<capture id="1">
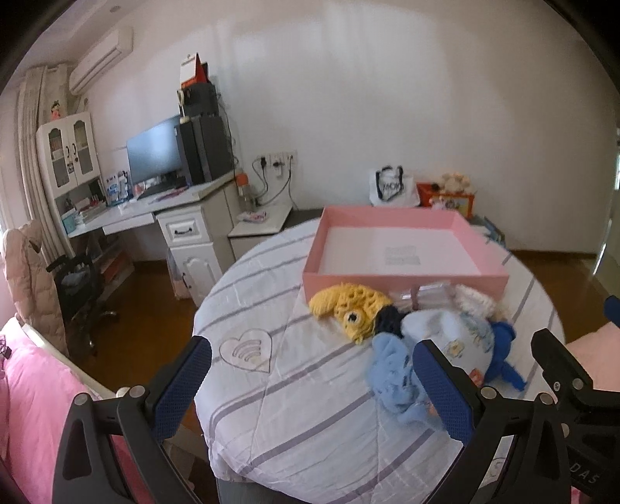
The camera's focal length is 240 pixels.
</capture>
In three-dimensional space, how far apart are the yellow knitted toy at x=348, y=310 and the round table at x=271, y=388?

about 11.3 cm

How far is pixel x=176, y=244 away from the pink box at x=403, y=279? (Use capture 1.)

about 136.7 cm

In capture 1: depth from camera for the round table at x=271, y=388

about 20.6 cm

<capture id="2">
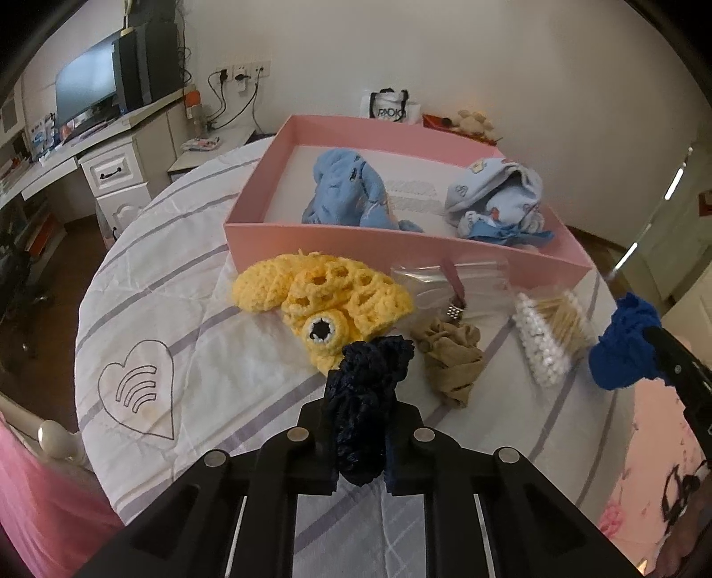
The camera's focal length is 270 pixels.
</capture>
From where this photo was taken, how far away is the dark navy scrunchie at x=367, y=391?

about 9.1 cm

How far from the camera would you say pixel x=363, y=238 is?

about 15.1 cm

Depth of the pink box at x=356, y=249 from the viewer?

about 15.8 cm

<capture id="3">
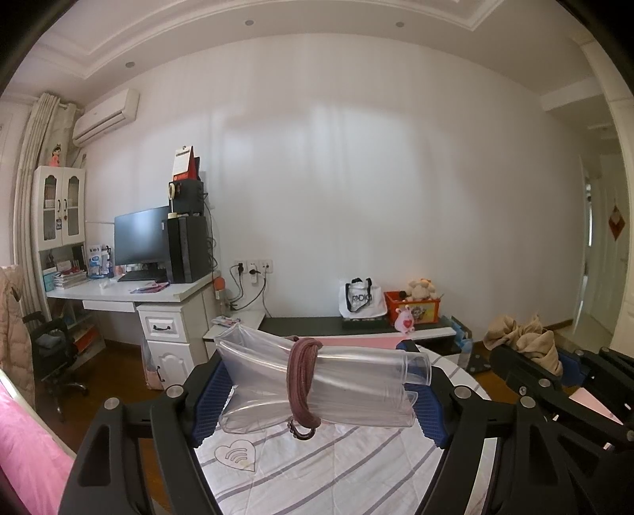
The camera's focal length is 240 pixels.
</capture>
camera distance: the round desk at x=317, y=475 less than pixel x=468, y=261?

yes

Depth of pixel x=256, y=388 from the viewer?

about 9.8 cm

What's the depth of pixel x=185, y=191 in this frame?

about 123.1 cm

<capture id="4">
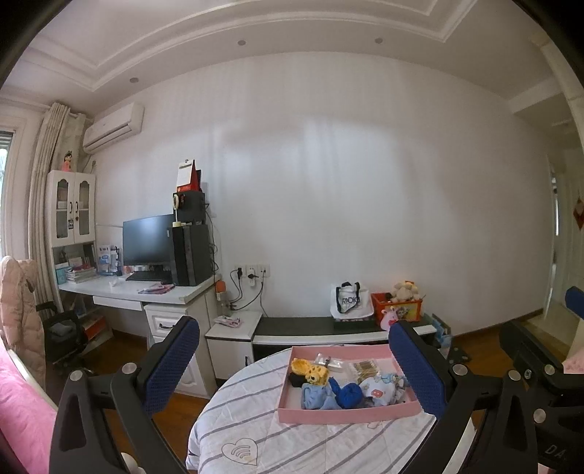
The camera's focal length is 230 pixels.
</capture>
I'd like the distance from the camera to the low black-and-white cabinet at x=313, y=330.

about 142.0 cm

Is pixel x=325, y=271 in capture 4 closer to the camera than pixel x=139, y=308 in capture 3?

no

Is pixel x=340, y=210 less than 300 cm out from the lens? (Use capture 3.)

yes

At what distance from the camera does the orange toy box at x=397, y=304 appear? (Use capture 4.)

about 128.0 cm

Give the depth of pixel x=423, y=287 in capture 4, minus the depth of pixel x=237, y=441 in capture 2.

130.3 cm

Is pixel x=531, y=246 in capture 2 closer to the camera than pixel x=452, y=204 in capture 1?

yes

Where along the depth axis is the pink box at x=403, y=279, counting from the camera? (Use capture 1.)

about 25.5 cm

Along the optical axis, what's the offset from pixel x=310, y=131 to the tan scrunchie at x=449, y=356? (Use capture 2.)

about -14.3 cm

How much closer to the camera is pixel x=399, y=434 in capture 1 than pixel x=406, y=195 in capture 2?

9.5 cm

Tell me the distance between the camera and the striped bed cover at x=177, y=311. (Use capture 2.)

about 14.8 cm

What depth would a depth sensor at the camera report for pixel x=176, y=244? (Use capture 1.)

about 127.2 cm

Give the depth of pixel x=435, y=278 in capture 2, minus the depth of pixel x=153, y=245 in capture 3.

-124.8 cm

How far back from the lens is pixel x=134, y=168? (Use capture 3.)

about 143.3 cm

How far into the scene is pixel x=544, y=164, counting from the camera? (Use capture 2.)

about 133.9 cm

